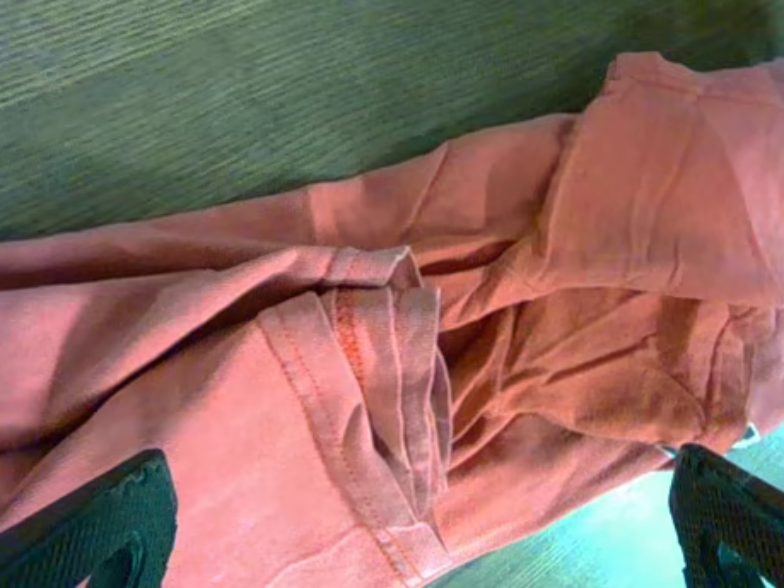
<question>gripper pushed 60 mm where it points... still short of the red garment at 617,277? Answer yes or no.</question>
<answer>yes</answer>
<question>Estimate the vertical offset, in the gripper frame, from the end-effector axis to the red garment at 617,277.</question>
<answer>The gripper should go 30 mm down.</answer>
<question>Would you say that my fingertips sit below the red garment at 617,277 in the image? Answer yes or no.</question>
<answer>Yes.</answer>
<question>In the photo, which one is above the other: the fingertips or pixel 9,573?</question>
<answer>In the photo, the fingertips are above pixel 9,573.</answer>
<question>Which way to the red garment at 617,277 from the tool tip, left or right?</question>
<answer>For the red garment at 617,277, it's right.</answer>
